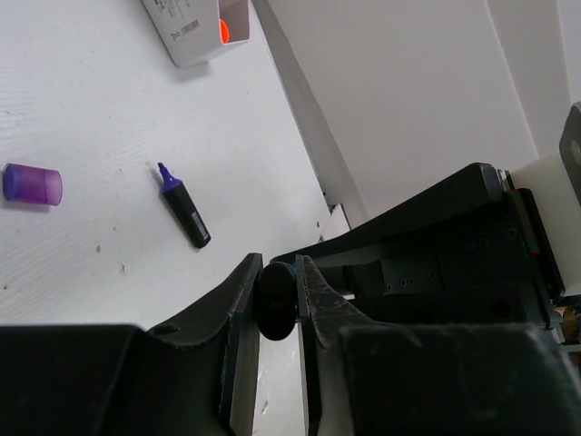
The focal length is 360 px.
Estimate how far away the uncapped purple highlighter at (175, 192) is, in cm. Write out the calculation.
True size ≈ 9.9 cm
Endpoints: (159, 162), (203, 246)
Size in pixels = sqrt((203 - 159)^2 + (246 - 162)^2) = 95 px
Depth = focal length * true size / size in pixels = 360 * 9.9 / 95 = 37.5 cm
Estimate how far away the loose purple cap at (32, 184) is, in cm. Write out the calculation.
True size ≈ 2.5 cm
Endpoints: (29, 203), (35, 167)
Size in pixels = sqrt((35 - 29)^2 + (203 - 167)^2) = 36 px
Depth = focal length * true size / size in pixels = 360 * 2.5 / 36 = 25.0 cm
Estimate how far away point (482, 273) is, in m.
0.166
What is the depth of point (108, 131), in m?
0.322
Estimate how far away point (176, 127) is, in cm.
41.1
